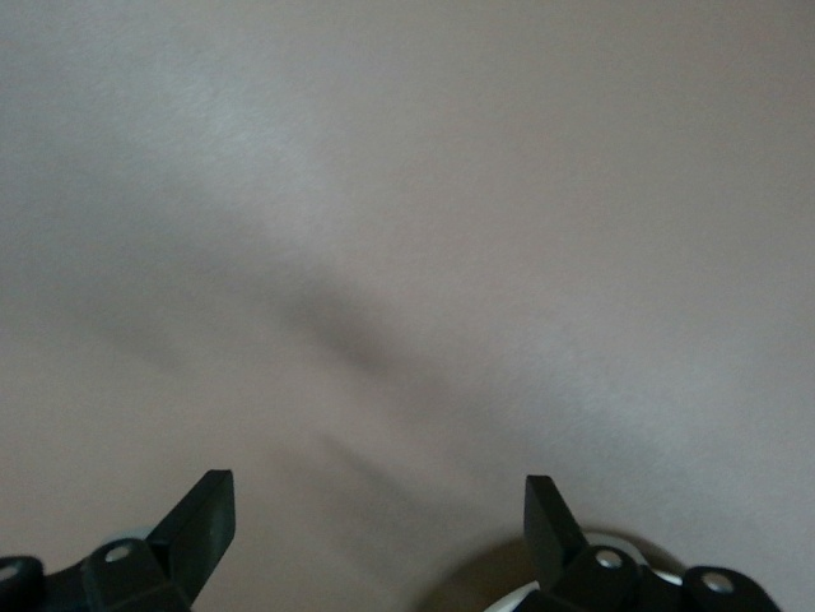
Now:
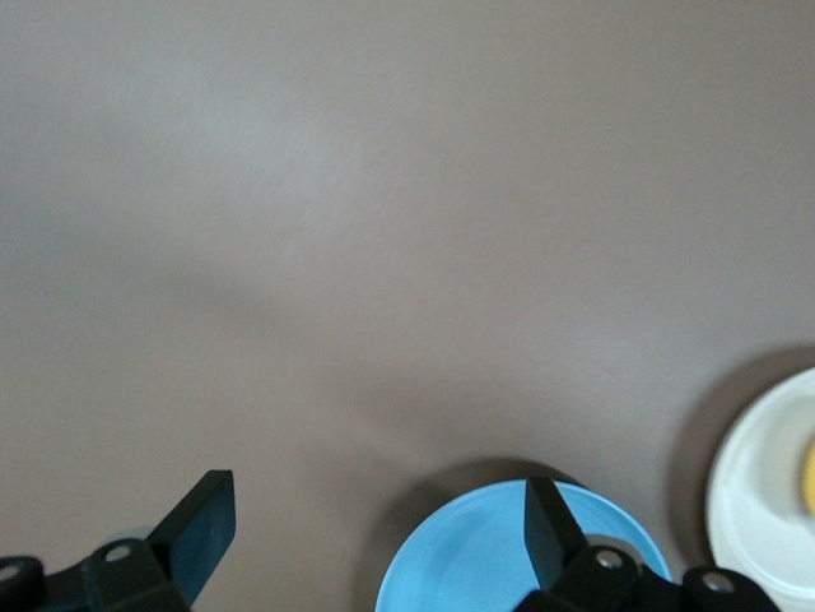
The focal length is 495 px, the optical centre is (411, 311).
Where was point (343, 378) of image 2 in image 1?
out of view
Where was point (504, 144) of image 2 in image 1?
[169, 231]
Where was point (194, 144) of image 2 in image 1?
out of view
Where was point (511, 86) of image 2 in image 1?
[181, 149]
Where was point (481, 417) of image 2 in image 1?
hidden
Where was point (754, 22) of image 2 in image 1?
[533, 95]
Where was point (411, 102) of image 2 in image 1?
[32, 160]
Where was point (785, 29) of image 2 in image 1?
[573, 111]
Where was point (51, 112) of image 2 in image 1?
out of view
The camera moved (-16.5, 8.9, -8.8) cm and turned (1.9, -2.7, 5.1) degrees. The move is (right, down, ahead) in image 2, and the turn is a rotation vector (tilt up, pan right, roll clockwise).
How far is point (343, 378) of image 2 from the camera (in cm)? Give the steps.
Match in image 1: out of view, so can't triangulate
Depth ≈ 32.9 cm
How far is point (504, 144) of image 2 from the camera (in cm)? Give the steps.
Match in image 1: (169, 231)
Lens distortion: small
Corrected for the turn = (169, 231) rotated by (-1.9, 2.7, -5.1) degrees = (193, 269)
Shift in x = 193 - 504 = -311 px
Pixels from centre = 193 - 411 = -218 px
Depth = (focal length * move right - pixels from centre * move ahead) / shift = (495 * (-16.5) - (-218) * (-8.8)) / (-311) = (-8167.5 - 1918.4) / (-311) = -10085.9 / (-311) = 32.4 cm
